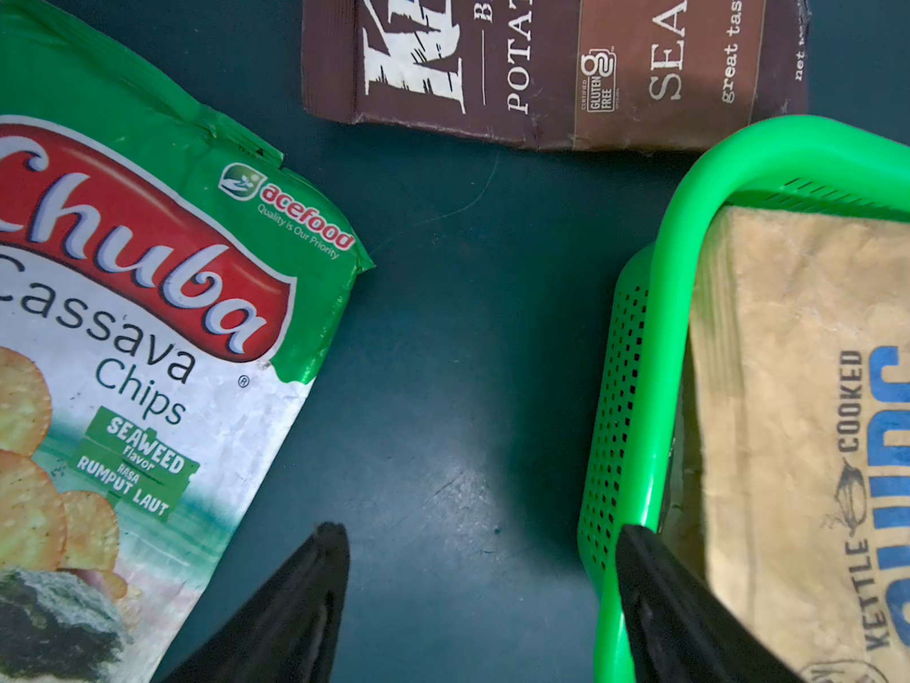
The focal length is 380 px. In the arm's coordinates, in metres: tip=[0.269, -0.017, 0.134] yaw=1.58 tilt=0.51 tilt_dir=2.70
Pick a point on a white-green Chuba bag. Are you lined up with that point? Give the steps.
White-green Chuba bag: at (92, 354)
Where the gripper would land: (432, 423)
Error right in the picture ≈ -0.150 m
Error up in the picture ≈ 0.040 m
Picture right, in the arm's axes = (cos(yaw), sin(yaw)) = (cos(1.58), sin(1.58)) = (-0.009, 1.000)
Picture up, in the arm's axes = (-sin(yaw), cos(yaw)) = (-1.000, -0.009)
Move = error right × picture right + error up × picture up = -0.150 × (-0.009, 1.000) + 0.040 × (-1.000, -0.009) = (-0.039, -0.150) m
Target = tip + move = (0.269, -0.017) + (-0.039, -0.150) = (0.230, -0.167) m
Distance to move = √((-0.039)² + (-0.150)²) = 0.155 m
Lined up (within 0.02 m)? 0.155 ≥ 0.02, so no
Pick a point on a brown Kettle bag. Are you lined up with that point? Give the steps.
Brown Kettle bag: at (564, 72)
Where the gripper would land: (432, 423)
Error right in the picture ≈ 0.074 m
Error up in the picture ≈ 0.183 m
Picture right, in the arm's axes = (cos(yaw), sin(yaw)) = (cos(1.58), sin(1.58)) = (-0.009, 1.000)
Picture up, in the arm's axes = (-sin(yaw), cos(yaw)) = (-1.000, -0.009)
Move = error right × picture right + error up × picture up = 0.074 × (-0.009, 1.000) + 0.183 × (-1.000, -0.009) = (-0.184, 0.072) m
Target = tip + move = (0.269, -0.017) + (-0.184, 0.072) = (0.085, 0.055) m
Distance to move = √((-0.184)² + 0.072²) = 0.198 m
Lined up (within 0.02 m)? 0.198 ≥ 0.02, so no
